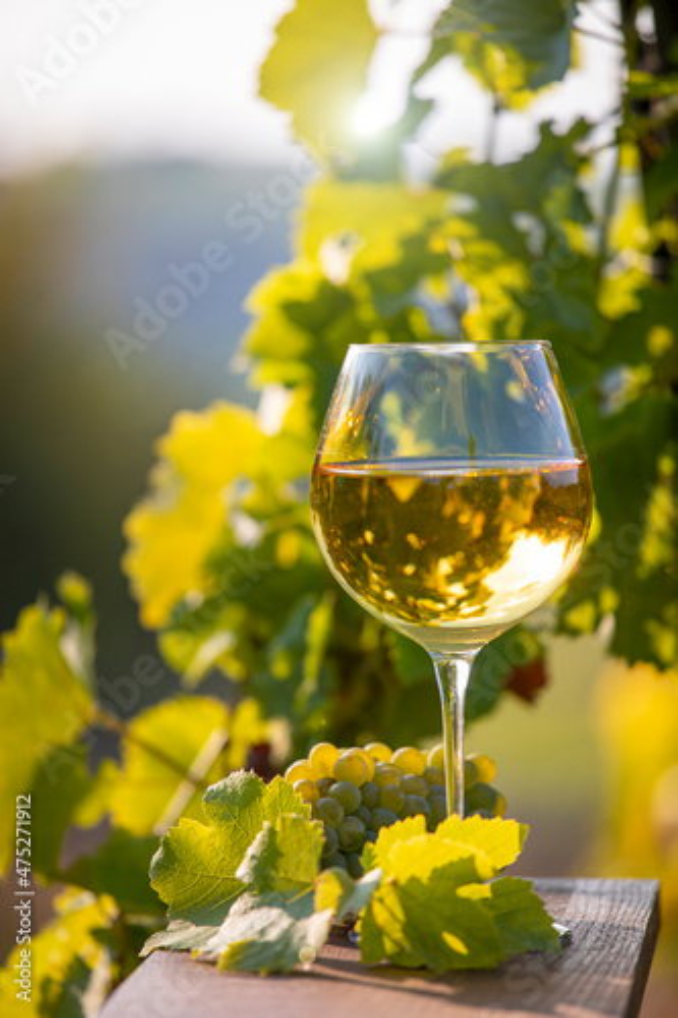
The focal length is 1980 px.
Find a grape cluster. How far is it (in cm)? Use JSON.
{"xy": [383, 793], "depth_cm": 69.3}
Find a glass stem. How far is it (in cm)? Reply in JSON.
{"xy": [455, 721], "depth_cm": 70.1}
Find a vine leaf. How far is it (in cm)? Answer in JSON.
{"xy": [216, 847], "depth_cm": 65.7}
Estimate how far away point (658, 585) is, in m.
0.92
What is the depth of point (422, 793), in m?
0.71
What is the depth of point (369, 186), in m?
0.98
